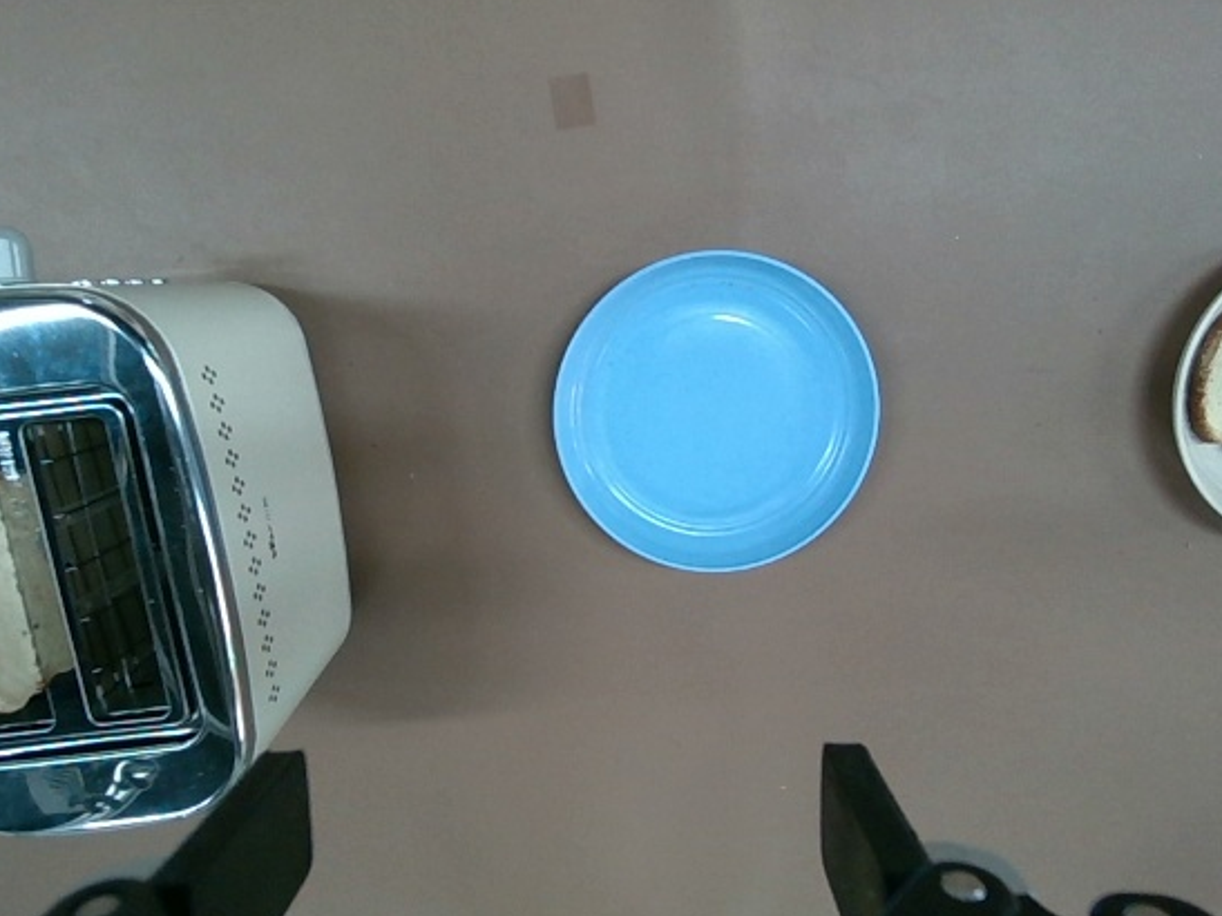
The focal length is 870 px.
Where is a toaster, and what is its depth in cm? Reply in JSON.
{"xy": [155, 407], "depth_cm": 36.0}
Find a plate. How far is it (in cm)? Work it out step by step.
Position in the image: (715, 394)
Opposite edges: (555, 411), (879, 411)
Apparent span = 879 - 555 = 324 px
True span ≈ 19.9 cm
Depth = focal length * true span / apparent span = 870 * 19.9 / 324 = 53.4 cm
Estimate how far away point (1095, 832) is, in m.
0.614
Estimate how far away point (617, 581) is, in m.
0.570
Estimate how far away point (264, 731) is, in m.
0.413
